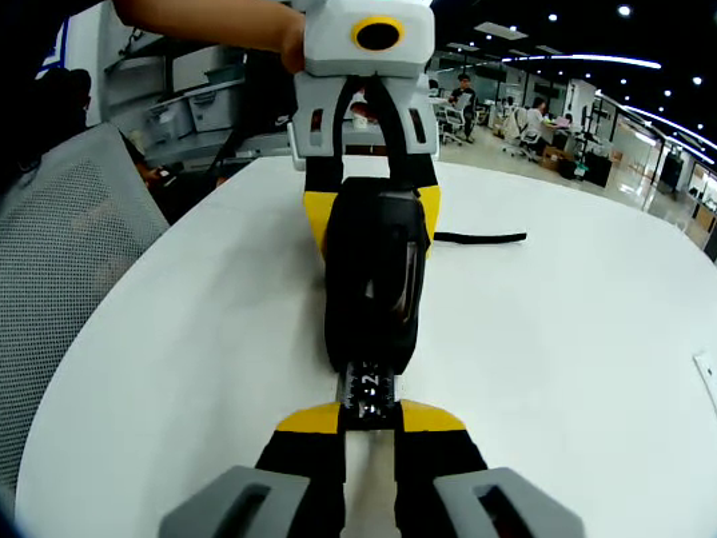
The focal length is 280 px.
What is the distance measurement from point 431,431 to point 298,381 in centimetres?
8.3

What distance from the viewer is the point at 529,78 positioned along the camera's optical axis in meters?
4.150

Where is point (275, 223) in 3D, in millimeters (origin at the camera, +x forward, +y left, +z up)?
(273, 83, 45)

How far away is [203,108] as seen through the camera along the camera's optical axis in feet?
3.510

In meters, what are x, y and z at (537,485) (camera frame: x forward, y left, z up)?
(0.084, -0.083, -0.104)

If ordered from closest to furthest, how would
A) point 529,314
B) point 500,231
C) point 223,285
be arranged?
point 529,314 < point 223,285 < point 500,231

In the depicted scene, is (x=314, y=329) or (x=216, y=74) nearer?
(x=314, y=329)

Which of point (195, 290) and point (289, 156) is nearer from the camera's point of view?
point (195, 290)

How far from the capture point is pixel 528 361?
0.145 metres

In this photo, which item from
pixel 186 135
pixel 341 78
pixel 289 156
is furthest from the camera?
pixel 186 135

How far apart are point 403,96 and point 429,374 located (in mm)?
170

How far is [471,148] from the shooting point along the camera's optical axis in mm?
3861

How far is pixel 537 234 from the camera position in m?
0.274

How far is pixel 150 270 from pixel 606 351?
0.387m

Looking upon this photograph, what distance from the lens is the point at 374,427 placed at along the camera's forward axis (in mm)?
110

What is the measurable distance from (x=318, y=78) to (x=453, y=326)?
181 millimetres

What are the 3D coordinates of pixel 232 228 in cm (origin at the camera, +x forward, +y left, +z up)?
(26.5, 12.8, 4.0)

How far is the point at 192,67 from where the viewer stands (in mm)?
1407

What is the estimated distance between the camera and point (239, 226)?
0.884 ft

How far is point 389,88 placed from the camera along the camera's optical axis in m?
0.155

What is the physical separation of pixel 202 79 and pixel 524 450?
2.470 metres

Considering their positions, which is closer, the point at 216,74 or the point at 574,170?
the point at 216,74

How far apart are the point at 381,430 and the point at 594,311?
20.1 cm
